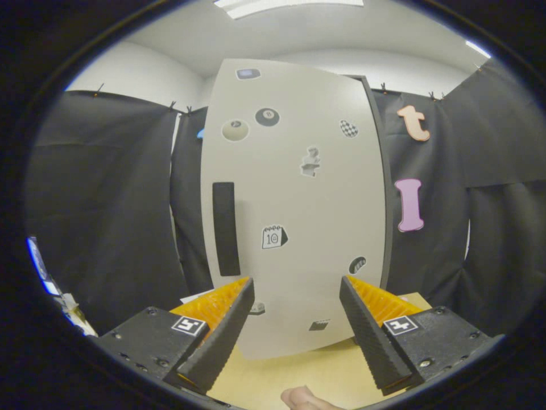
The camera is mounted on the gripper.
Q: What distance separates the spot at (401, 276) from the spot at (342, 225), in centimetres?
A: Close to 85.2cm.
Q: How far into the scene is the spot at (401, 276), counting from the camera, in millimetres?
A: Around 774mm.
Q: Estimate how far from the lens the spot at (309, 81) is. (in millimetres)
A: It's roughly 320mm from the lens.
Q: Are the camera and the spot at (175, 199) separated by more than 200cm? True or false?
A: false
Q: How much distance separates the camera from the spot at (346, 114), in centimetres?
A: That's 33.5cm.
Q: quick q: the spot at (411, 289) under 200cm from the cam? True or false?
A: true
